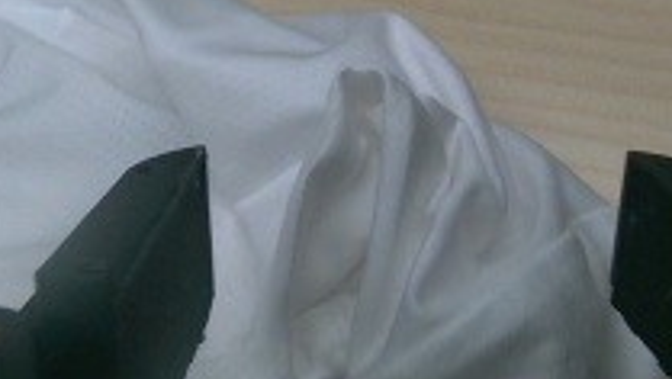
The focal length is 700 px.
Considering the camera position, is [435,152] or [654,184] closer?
[654,184]

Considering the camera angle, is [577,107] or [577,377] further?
[577,107]

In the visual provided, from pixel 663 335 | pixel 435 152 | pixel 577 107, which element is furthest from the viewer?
pixel 577 107

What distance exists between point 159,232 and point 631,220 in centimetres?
6.2

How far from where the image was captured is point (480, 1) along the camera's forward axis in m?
0.206

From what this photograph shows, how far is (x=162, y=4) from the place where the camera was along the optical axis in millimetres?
197

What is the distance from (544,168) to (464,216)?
29 mm

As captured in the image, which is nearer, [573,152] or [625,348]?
[625,348]

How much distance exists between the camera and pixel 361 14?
0.190 metres

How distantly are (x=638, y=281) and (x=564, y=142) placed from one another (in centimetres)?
9.3

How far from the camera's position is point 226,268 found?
0.549ft

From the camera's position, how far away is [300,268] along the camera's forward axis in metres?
0.153

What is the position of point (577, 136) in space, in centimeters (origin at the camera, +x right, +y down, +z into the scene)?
(6.3, -1.4, 18.1)

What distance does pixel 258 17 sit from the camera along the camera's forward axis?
193mm

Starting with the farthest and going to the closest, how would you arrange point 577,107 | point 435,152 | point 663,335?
point 577,107, point 435,152, point 663,335

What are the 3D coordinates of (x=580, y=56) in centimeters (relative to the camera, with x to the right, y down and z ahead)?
(6.9, -3.8, 19.3)

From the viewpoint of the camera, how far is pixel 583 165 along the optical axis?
17.7 centimetres

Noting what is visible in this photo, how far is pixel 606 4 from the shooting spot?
0.657 feet

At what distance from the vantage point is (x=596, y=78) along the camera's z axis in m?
0.189

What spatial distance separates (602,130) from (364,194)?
0.225ft

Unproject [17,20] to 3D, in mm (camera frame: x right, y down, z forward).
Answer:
(-97, -52, 212)

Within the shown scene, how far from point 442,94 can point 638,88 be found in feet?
0.193
